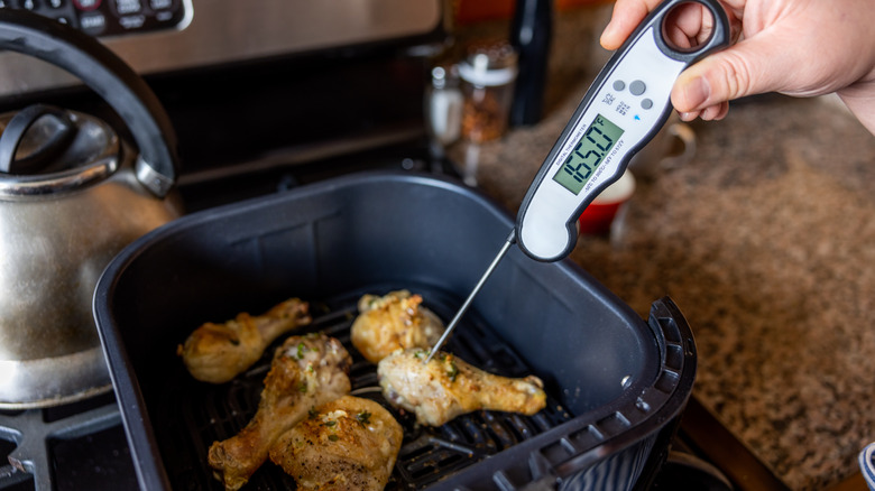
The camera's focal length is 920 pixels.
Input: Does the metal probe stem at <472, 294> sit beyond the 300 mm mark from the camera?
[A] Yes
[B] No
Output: A
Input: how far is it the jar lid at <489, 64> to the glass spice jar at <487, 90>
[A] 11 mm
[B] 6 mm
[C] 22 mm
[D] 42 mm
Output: D
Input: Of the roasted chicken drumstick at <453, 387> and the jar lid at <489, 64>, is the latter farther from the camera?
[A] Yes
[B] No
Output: A
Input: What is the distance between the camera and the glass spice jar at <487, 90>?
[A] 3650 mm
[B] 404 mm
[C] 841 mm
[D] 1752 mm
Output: C
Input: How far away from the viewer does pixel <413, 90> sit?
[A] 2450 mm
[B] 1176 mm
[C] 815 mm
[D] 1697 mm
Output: C
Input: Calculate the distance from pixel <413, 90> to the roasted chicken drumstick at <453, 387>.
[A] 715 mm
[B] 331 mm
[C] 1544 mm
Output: B
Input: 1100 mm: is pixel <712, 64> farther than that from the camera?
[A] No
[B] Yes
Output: A
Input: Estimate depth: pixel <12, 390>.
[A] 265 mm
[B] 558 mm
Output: B
